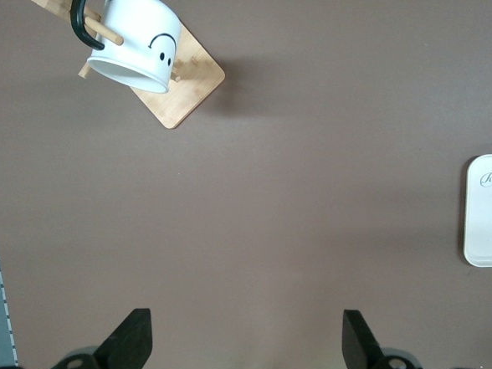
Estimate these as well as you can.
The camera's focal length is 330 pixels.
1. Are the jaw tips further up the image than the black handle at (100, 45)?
no
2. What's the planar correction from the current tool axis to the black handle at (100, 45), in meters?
left 0.165 m, up 0.212 m
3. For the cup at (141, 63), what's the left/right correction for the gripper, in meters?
left 0.126 m
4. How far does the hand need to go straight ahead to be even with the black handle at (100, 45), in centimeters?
19.1 cm
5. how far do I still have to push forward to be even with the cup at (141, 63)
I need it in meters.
0.202 m
